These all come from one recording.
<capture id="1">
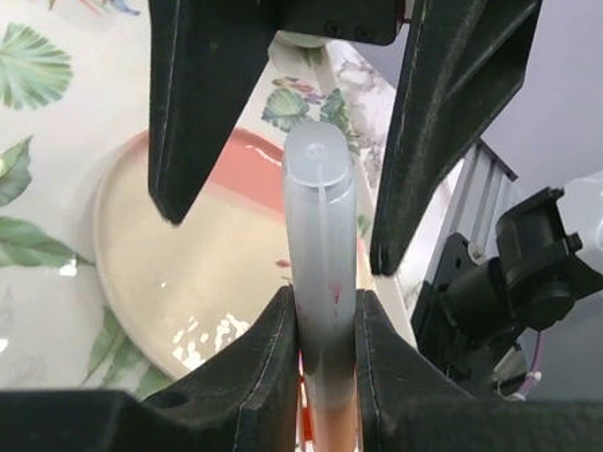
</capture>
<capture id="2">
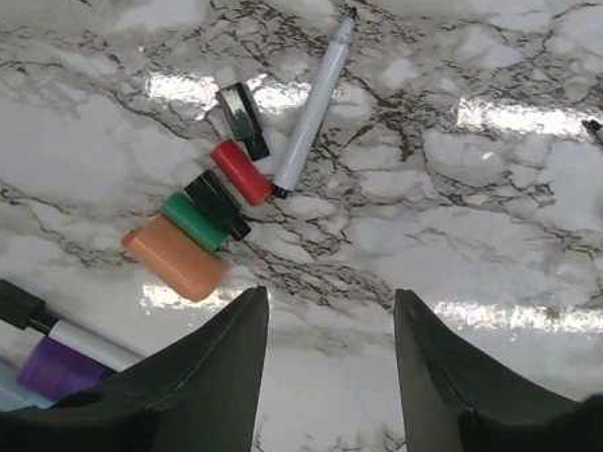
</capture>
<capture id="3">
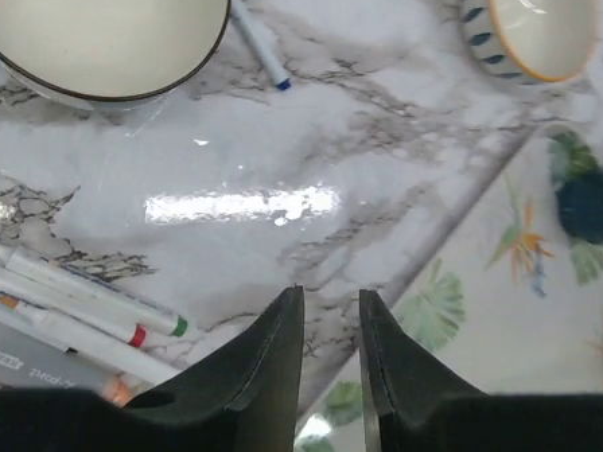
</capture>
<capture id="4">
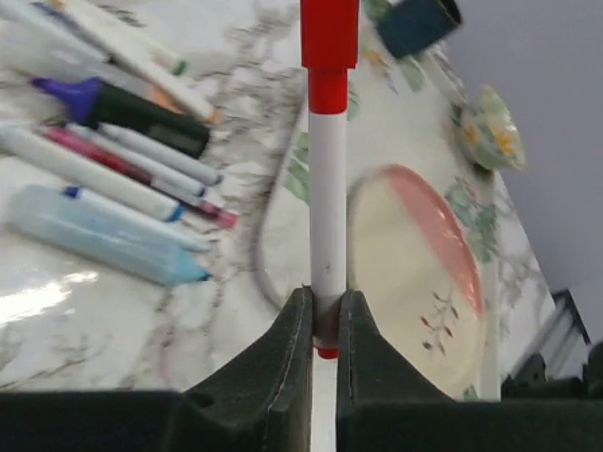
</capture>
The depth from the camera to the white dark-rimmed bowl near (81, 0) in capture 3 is 28.0 cm.
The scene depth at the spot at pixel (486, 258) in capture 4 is 59.4 cm.
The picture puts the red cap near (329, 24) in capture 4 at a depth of 10.6 cm.
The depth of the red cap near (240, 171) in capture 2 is 23.4 cm.
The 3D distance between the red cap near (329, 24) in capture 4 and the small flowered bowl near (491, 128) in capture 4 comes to 56.3 cm.
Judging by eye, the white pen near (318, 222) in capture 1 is 9.9 cm from the camera.
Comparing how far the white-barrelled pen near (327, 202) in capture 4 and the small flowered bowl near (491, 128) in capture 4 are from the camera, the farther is the small flowered bowl.
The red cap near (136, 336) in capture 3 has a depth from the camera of 28.7 cm.
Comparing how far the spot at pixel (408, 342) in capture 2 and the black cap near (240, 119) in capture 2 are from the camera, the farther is the black cap near (240, 119) in capture 2.
